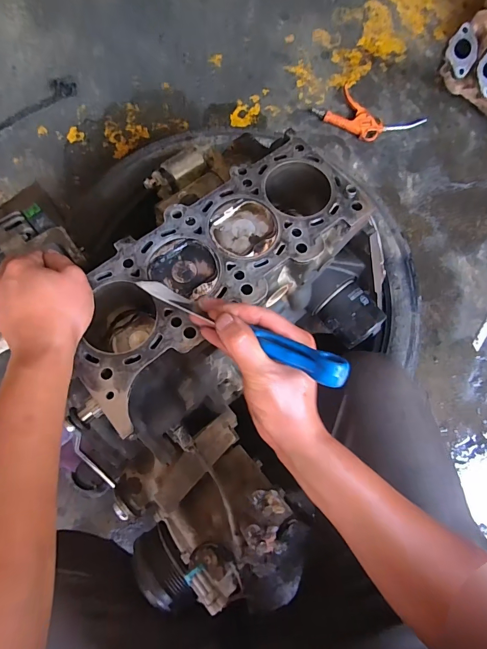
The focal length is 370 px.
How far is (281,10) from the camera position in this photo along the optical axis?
819mm

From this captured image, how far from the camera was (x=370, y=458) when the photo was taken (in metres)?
0.436

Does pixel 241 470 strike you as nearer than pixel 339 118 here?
Yes

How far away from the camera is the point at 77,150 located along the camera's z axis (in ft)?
2.542

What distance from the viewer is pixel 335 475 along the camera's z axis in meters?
0.304

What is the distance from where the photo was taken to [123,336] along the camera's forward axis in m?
0.445

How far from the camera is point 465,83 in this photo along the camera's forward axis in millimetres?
738

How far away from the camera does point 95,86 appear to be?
0.794 metres

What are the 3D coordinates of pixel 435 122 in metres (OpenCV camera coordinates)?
(0.423, -0.445, 0.811)

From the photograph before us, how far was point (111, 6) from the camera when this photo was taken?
81.9 cm

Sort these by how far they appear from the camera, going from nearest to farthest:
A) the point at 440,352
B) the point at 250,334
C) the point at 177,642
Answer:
the point at 250,334 < the point at 177,642 < the point at 440,352

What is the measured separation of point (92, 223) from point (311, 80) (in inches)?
22.81

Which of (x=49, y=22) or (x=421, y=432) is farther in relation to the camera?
(x=49, y=22)

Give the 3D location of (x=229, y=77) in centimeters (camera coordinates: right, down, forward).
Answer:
(-3.0, -54.0, 80.4)

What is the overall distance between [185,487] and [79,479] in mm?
369

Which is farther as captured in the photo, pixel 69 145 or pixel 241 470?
pixel 69 145

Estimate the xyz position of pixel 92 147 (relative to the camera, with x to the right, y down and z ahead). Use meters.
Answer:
(-0.319, -0.374, 0.777)

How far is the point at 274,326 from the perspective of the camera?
31.4 cm

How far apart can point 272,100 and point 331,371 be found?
2.435ft

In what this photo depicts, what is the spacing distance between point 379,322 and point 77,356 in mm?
354

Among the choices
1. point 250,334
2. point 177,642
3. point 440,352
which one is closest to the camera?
point 250,334

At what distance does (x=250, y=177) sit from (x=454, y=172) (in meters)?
0.621

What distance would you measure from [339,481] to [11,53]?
1047 millimetres
